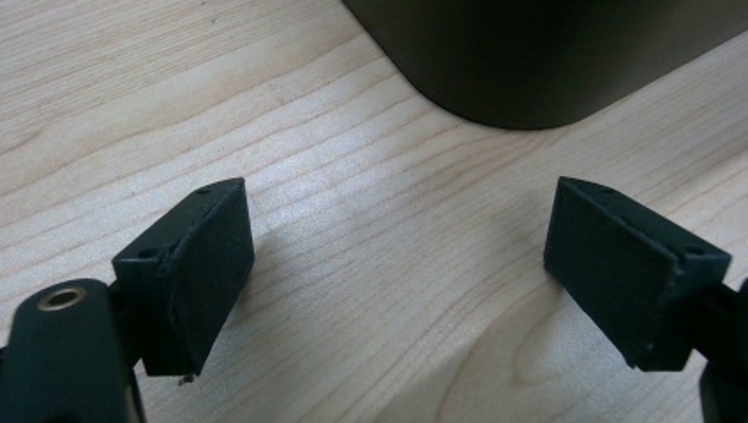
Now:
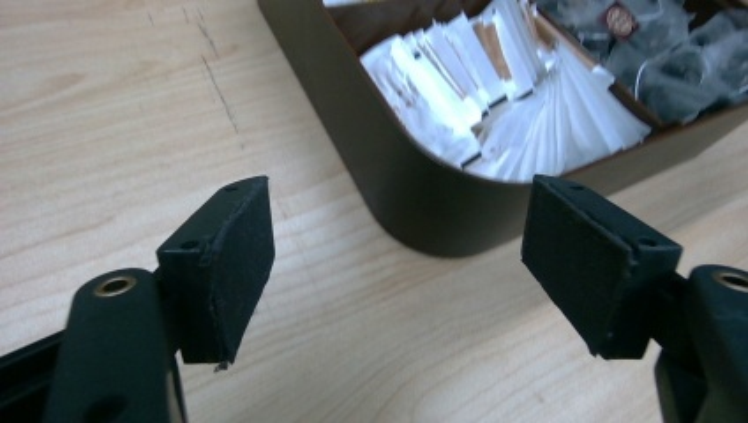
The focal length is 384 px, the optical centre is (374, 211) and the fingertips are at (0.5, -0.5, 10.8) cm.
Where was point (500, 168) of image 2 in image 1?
out of view
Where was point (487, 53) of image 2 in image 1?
out of view
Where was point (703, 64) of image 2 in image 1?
out of view
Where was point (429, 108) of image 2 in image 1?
out of view
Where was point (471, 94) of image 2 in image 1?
out of view
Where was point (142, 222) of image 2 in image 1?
[80, 136]
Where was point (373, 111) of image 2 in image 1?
out of view
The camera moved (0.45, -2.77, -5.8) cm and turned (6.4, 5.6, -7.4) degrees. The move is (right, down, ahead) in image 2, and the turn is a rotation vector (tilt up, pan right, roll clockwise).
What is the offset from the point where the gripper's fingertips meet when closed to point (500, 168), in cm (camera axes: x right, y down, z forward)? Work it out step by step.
In image 1: out of view, so can't triangulate
Depth ≈ 16.0 cm
Right of the camera = (x - centre x) · depth / focal length = (500 - 374) · 16.0 / 384 = 5.2 cm
Down from the camera = (y - centre y) · depth / focal length = (168 - 211) · 16.0 / 384 = -1.8 cm
From the fingertips = (right, down, depth) - fingertips = (5.2, -1.8, 16.0) - (0.5, -0.5, 10.8) = (4.7, -1.3, 5.2) cm
Would closing now pinch that exact spot? no
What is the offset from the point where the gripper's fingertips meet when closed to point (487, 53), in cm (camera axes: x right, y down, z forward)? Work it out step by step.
In image 1: out of view, so can't triangulate
Depth ≈ 19.5 cm
Right of the camera = (x - centre x) · depth / focal length = (487 - 374) · 19.5 / 384 = 5.7 cm
Down from the camera = (y - centre y) · depth / focal length = (53 - 211) · 19.5 / 384 = -8.0 cm
From the fingertips = (right, down, depth) - fingertips = (5.7, -8.0, 19.5) - (0.5, -0.5, 10.8) = (5.2, -7.5, 8.7) cm
Would closing now pinch that exact spot? no
